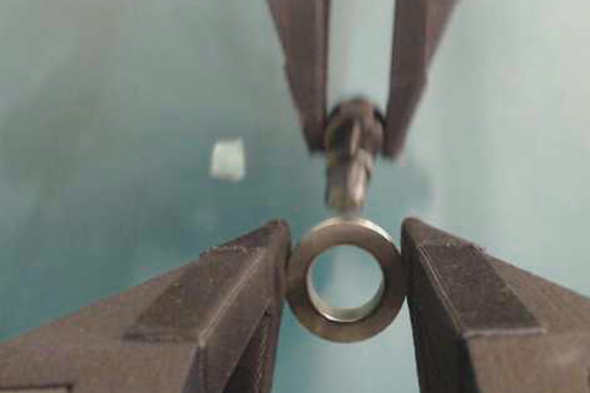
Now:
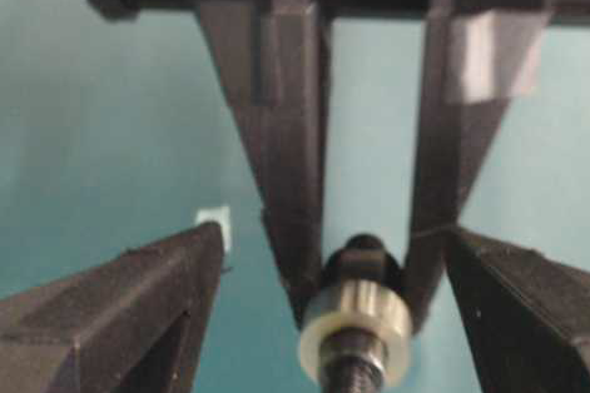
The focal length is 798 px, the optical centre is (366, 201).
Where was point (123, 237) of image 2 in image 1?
[146, 156]
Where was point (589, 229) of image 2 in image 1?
[552, 159]
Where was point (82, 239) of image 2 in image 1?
[111, 158]
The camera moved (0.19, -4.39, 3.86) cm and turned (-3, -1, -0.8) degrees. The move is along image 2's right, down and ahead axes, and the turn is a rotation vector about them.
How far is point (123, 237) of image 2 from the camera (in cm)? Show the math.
In image 1: (146, 156)
Lens distortion: small
Without the rotation = (146, 156) rotated by (3, 1, 0.8) degrees = (161, 111)
Parallax in y = 111 - 237 = -126 px
Pixels from centre = 111 - 201 = -90 px
Depth = (focal length × move down - pixels from centre × move ahead) / parallax = (798 × (-4.39) - (-90) × 3.86) / (-126) = (-3503.22 - (-347.4)) / (-126) = -3155.82 / (-126) = 25.0 cm
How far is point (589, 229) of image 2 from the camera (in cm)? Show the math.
In image 1: (552, 159)
Lens distortion: small
Without the rotation = (552, 159) rotated by (3, 1, 0.8) degrees = (568, 119)
Parallax in y = 119 - 229 = -110 px
Pixels from centre = 119 - 201 = -82 px
Depth = (focal length × move down - pixels from centre × move ahead) / parallax = (798 × (-4.39) - (-82) × 3.86) / (-110) = (-3503.22 - (-316.52)) / (-110) = -3186.7 / (-110) = 29.0 cm
